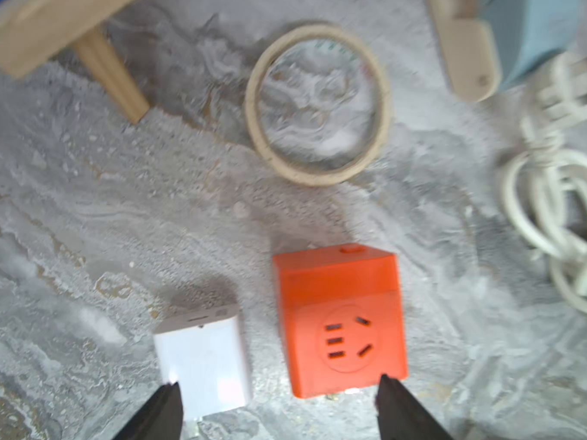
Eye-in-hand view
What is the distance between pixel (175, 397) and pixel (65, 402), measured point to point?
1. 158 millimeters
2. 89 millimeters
1
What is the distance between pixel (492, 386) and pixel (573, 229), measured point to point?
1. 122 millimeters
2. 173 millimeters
1
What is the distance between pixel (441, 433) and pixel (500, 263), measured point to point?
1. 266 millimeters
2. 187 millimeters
2
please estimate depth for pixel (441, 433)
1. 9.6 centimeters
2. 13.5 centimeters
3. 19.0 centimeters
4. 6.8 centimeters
4
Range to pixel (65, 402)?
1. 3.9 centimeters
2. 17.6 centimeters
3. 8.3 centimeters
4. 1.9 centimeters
2
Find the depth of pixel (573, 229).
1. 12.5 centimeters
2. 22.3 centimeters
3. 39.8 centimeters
2
